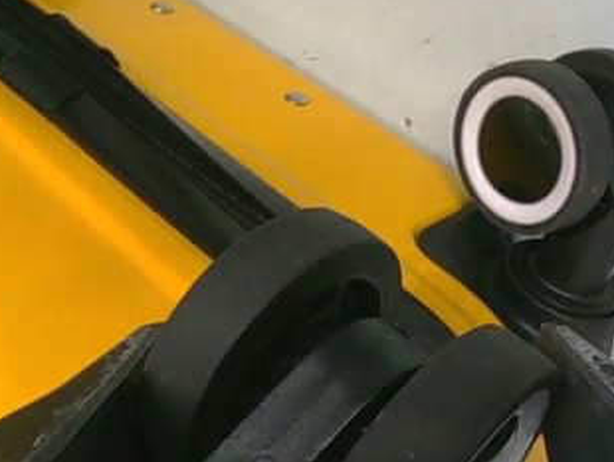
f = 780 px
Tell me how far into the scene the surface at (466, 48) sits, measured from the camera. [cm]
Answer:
28.6 cm
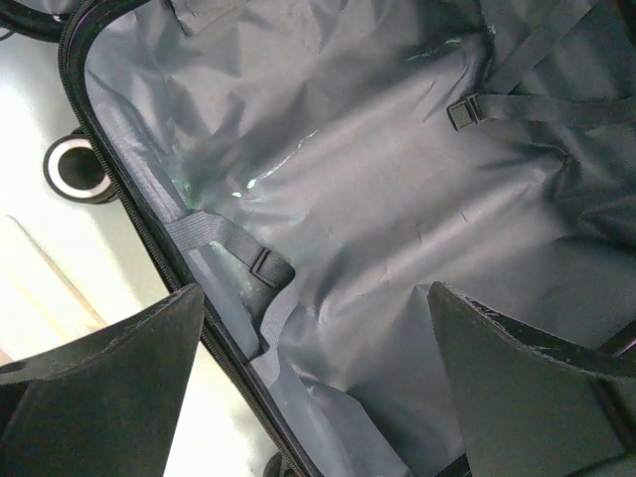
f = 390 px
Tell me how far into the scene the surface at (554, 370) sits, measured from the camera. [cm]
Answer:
7.1 cm
